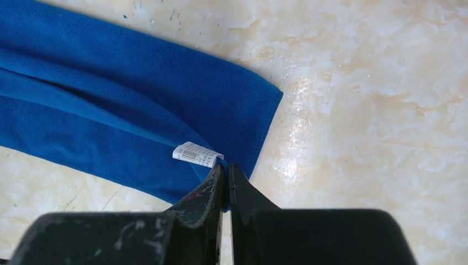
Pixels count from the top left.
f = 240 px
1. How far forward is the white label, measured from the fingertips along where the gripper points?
0.7 centimetres.
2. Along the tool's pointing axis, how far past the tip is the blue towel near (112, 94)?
9.5 centimetres.
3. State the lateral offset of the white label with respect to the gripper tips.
Left by 2.3 centimetres.
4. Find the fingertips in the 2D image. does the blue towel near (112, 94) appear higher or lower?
Higher.
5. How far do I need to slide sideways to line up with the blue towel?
Left by 11.1 centimetres.
